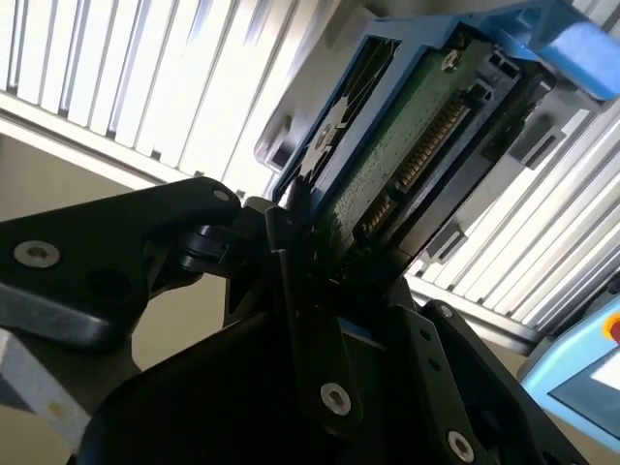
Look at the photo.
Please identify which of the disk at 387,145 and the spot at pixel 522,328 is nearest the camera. The disk at 387,145.
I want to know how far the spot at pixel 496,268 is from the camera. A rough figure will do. Around 394 millimetres.
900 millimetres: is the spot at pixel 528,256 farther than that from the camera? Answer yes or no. No.
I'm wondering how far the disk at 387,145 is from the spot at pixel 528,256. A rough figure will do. Around 347 millimetres.
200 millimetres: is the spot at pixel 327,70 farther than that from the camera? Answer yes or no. Yes.
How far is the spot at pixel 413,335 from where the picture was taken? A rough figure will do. Around 89 millimetres.
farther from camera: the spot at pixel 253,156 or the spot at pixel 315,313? The spot at pixel 253,156.
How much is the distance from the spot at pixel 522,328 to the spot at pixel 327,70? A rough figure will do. Around 354 millimetres.
